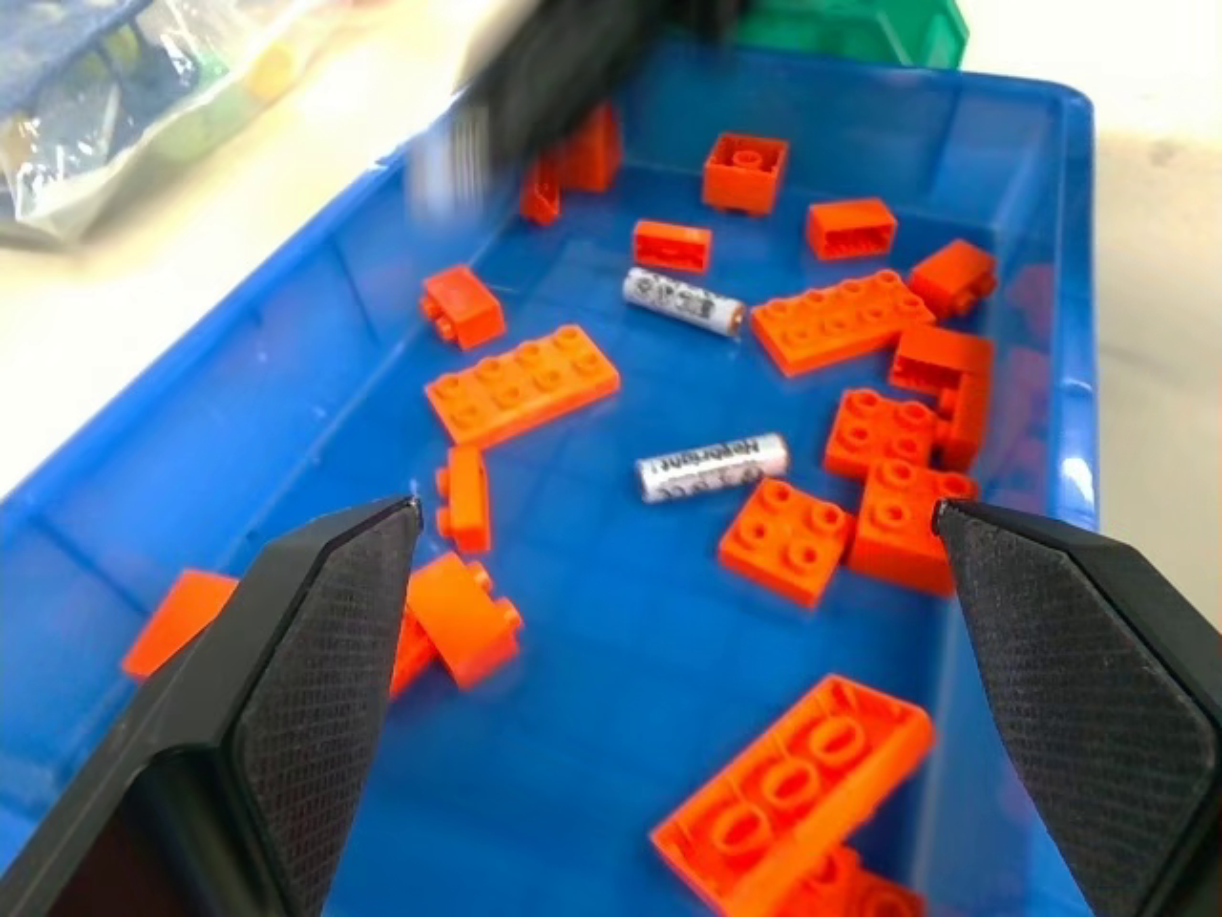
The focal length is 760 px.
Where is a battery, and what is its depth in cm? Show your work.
Location: (690, 472)
Edge pixels: (640, 483), (788, 451)
Apparent span = sqrt((788 - 640)^2 + (483 - 451)^2) = 151 px
True span: about 4.6 cm
Distance = focal length * true span / apparent span = 760 * 4.6 / 151 = 23.2 cm
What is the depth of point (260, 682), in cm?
6.2
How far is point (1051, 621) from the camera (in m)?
0.079
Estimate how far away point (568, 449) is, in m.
0.248
